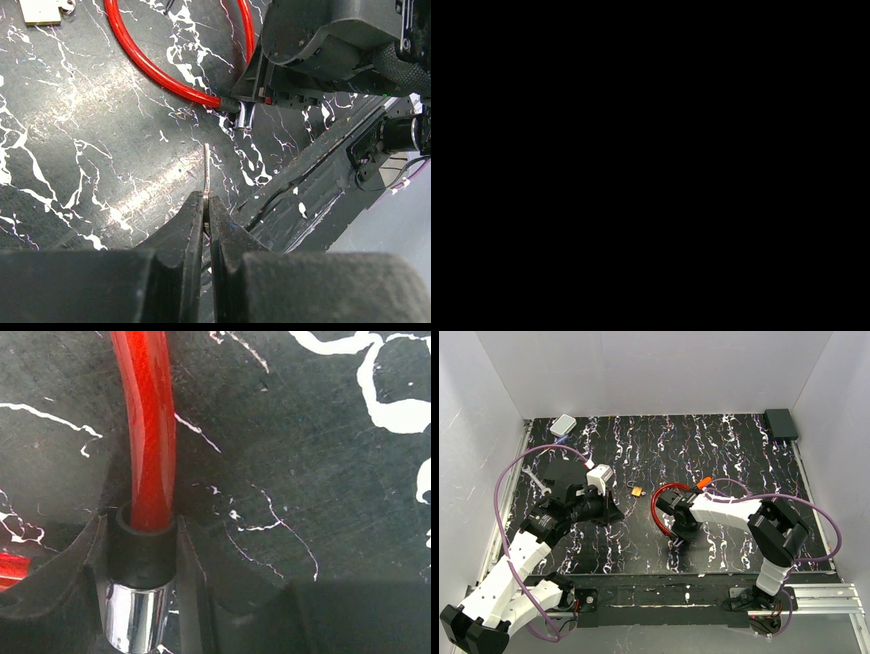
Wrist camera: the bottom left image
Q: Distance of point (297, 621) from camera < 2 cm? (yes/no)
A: no
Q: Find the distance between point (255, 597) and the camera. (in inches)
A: 3.1 in
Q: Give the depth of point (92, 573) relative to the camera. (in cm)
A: 8.9 cm
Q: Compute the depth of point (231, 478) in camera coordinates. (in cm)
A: 14.2 cm
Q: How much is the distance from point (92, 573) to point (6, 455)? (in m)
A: 0.064 m
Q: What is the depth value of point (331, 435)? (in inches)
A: 5.4 in
